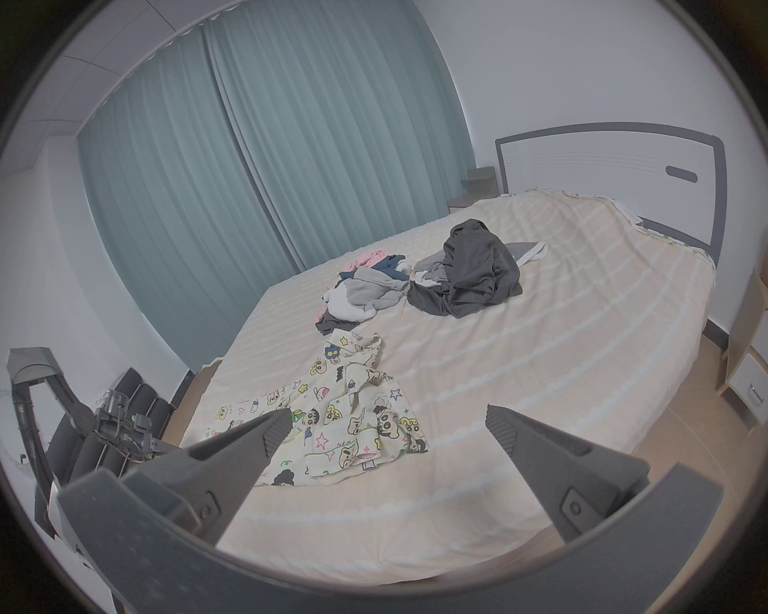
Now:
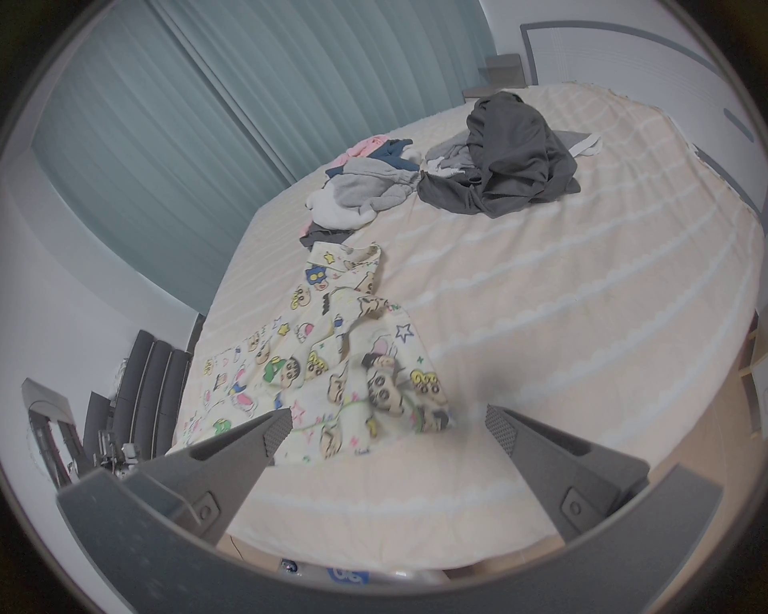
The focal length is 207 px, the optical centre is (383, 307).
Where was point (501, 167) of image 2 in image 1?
[462, 285]
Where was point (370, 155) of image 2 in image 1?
[374, 266]
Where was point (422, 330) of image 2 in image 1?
[407, 393]
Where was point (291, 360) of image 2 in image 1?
[312, 411]
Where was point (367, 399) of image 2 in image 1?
[376, 427]
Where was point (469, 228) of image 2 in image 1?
[441, 326]
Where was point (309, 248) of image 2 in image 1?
[321, 332]
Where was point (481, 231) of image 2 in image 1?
[449, 328]
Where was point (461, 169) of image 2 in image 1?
[438, 282]
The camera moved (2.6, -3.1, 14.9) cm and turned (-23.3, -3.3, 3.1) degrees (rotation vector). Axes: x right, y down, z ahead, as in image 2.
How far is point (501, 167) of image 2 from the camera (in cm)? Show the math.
Match in image 1: (462, 285)
Lens distortion: too large to triangulate
Depth by eye ≈ 26.0 cm
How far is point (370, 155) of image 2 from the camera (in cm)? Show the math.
Match in image 1: (374, 266)
Lens distortion: too large to triangulate
Depth by eye ≈ 44.9 cm
